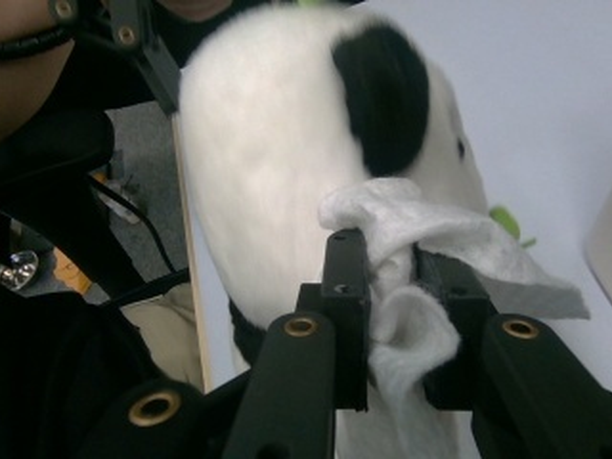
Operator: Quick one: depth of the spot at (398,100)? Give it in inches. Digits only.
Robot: 4.8
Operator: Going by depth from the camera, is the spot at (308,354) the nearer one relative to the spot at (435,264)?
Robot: yes
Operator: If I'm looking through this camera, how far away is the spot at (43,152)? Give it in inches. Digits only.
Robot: 17.1
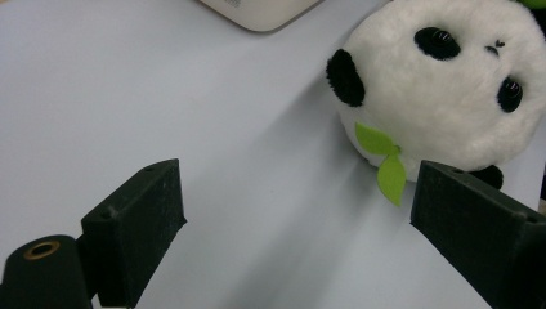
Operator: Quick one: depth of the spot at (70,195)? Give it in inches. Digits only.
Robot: 7.5
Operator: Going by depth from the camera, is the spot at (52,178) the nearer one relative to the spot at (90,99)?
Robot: yes
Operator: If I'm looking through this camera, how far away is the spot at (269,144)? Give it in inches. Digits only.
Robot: 9.1
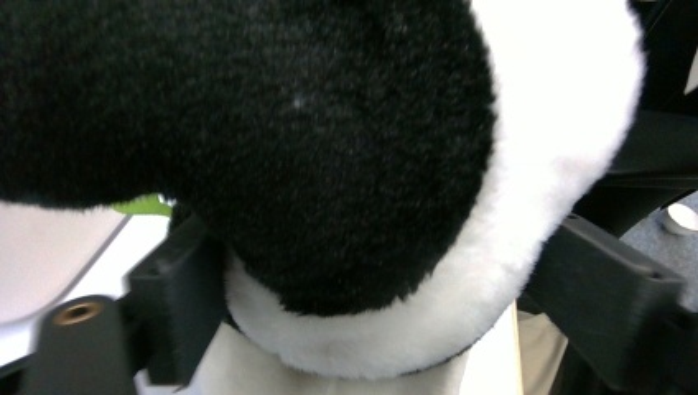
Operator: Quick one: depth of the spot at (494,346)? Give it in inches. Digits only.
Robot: 9.3
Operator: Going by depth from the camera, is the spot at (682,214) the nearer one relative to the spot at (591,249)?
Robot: no
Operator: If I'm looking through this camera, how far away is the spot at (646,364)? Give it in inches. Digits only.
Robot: 2.6
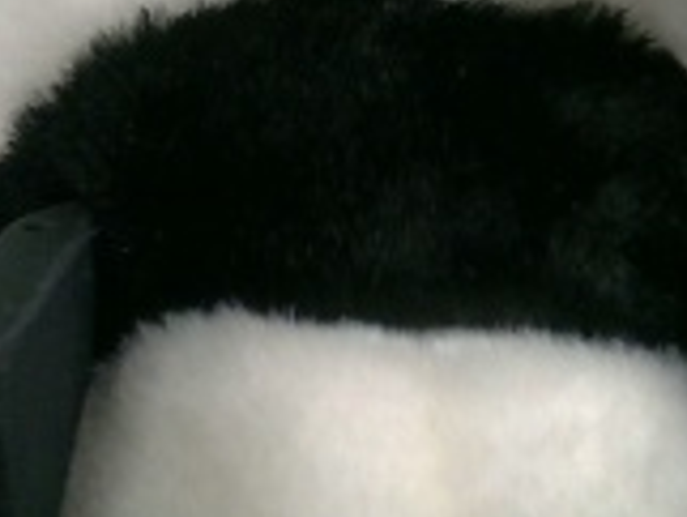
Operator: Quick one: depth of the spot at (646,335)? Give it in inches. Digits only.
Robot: 3.4
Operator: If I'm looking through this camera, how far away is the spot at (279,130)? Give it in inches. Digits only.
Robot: 3.9
